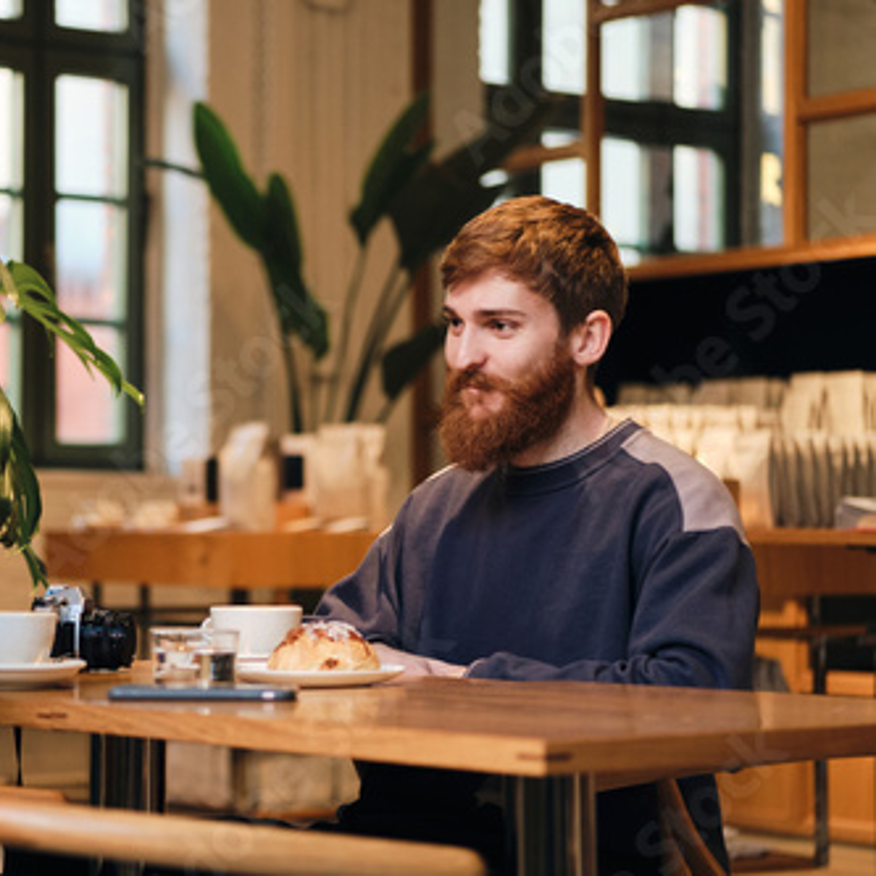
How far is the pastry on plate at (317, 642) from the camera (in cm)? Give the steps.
Opposite edges: (267, 661), (380, 661)
Actual size: about 11.1 cm
Apparent size = 380 - 267 = 113 px
Focal length: about 2830 px
Depth = focal length * actual size / apparent size = 2830 * 11.1 / 113 = 278.0 cm
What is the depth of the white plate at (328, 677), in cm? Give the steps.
Opposite edges: (236, 671), (396, 676)
Actual size: about 15.5 cm
Apparent size = sqrt((396 - 236)^2 + (676 - 671)^2) = 160 px
Depth = focal length * actual size / apparent size = 2830 * 15.5 / 160 = 274.2 cm
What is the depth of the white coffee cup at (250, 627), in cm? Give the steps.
Opposite edges: (203, 623), (300, 622)
Actual size: about 10.0 cm
Apparent size = sqrt((300 - 203)^2 + (623 - 622)^2) = 97 px
Depth = focal length * actual size / apparent size = 2830 * 10.0 / 97 = 291.8 cm
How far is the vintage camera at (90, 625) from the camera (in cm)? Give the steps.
Opposite edges: (32, 607), (136, 644)
Actual size: about 11.8 cm
Apparent size = sqrt((136 - 32)^2 + (644 - 607)^2) = 110 px
Depth = focal length * actual size / apparent size = 2830 * 11.8 / 110 = 303.6 cm
